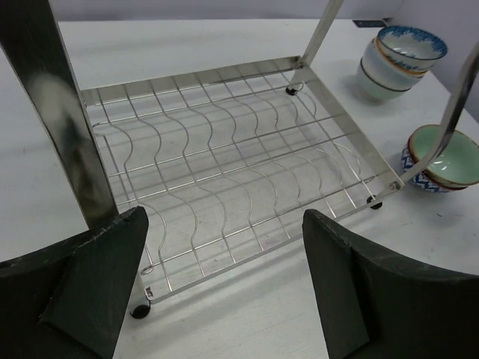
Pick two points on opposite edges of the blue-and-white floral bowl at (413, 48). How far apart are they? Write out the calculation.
Actual size: about 11.1 cm
Opposite edges: (379, 32), (436, 60)
Apparent size = sqrt((436 - 379)^2 + (60 - 32)^2) = 64 px
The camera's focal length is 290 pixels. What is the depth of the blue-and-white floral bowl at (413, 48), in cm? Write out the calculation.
Depth = focal length * actual size / apparent size = 290 * 11.1 / 64 = 50.3 cm
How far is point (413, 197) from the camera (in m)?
0.496
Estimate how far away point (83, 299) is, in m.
0.090
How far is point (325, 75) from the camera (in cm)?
62.0
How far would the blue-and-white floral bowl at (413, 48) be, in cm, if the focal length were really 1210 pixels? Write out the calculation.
Depth = focal length * actual size / apparent size = 1210 * 11.1 / 64 = 209.9 cm
